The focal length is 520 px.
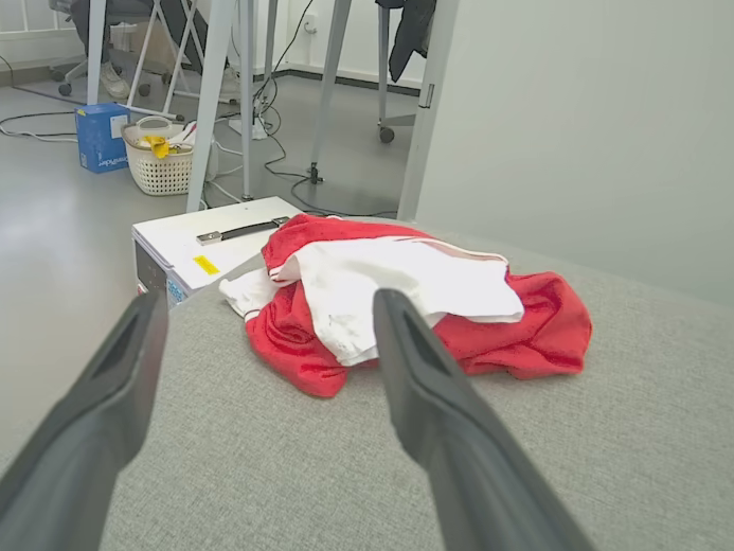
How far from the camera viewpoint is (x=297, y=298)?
1.032 ft

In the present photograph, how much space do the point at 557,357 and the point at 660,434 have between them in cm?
6.1

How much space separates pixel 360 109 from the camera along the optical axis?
2420 mm

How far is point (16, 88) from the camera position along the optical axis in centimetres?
214.5

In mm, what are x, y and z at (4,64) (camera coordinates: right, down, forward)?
(-1713, -1027, 2143)

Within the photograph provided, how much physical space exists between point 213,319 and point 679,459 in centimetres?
27.6

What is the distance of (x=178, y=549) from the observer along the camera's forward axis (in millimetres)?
210

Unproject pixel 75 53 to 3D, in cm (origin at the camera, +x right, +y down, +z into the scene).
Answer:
(-148.5, -116.2, 240.0)

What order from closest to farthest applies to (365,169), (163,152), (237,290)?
1. (237,290)
2. (163,152)
3. (365,169)

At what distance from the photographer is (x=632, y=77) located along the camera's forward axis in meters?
0.622

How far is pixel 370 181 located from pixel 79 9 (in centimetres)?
137.0

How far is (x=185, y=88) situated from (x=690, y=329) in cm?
236.7

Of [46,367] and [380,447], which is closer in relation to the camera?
[380,447]

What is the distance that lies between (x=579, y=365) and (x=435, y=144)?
476 millimetres

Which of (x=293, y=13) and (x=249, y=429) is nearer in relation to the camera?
(x=249, y=429)

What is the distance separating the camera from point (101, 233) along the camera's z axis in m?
1.115

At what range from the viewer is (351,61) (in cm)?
275.7

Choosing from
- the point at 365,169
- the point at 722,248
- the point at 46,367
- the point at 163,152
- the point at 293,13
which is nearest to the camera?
the point at 722,248

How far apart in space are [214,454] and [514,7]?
24.03 inches

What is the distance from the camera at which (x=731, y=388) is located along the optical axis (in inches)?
13.93

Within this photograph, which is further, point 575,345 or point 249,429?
point 575,345

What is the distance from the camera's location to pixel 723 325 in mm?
430

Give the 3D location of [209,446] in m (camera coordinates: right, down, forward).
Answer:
(-0.080, 0.088, 0.255)
